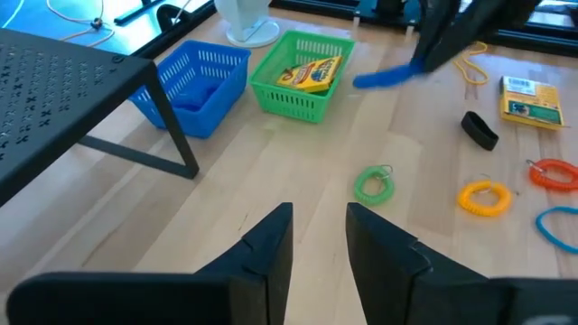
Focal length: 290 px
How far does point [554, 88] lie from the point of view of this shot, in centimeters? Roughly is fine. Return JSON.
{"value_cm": 44}
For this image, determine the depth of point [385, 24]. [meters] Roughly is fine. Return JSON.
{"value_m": 0.59}
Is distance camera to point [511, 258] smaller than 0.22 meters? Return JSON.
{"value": false}
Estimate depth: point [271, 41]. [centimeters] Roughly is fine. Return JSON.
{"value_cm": 56}
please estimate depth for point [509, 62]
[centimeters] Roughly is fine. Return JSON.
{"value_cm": 51}
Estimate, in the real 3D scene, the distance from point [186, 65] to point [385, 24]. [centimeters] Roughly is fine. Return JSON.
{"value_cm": 40}
